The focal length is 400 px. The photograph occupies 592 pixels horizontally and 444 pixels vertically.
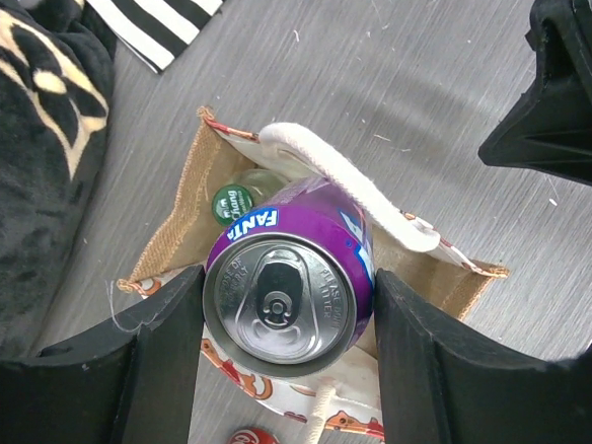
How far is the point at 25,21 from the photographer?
13.97 inches

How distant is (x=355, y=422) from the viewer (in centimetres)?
25.1

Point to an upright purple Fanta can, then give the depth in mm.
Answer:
[288,281], 127 mm

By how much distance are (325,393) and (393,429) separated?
157mm

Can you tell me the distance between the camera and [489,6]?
38.3cm

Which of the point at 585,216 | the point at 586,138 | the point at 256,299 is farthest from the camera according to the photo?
the point at 585,216

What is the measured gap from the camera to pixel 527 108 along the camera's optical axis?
7.00 inches

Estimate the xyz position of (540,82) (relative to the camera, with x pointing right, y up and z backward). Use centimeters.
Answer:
(9.5, 5.4, -15.5)

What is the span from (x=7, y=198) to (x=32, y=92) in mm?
94

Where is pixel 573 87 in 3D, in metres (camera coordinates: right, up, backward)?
(0.107, 0.052, -0.153)

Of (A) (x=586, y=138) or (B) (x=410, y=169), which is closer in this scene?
(A) (x=586, y=138)

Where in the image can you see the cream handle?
(344, 180)

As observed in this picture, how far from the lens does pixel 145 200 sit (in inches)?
16.79

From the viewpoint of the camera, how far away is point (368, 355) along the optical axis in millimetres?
379

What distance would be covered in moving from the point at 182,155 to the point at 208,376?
0.772 feet

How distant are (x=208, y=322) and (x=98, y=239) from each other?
1.151 ft

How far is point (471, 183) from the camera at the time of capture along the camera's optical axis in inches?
15.03

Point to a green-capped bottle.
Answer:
(234, 202)

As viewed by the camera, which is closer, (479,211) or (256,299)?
(256,299)

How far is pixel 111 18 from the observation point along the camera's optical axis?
1.366 ft
